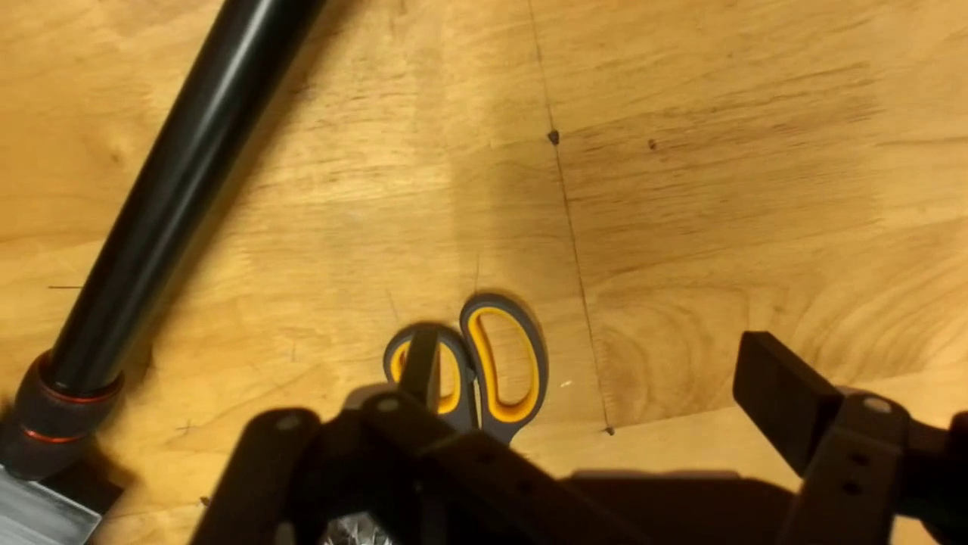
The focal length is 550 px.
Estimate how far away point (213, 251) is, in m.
0.257
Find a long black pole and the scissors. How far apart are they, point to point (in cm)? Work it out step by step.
Long black pole: pixel (72, 381), depth ~ 23.8 cm
Scissors: pixel (502, 417), depth ~ 27.5 cm
Difference across the image ~ 18.7 cm
Depth difference = 27.5 - 23.8 = 3.7 cm
Straight-line distance = sqrt(difference across the image**2 + depth difference**2) = sqrt(18.7**2 + 3.7**2) = 19.1 cm
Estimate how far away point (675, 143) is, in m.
0.239
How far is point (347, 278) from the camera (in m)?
0.261
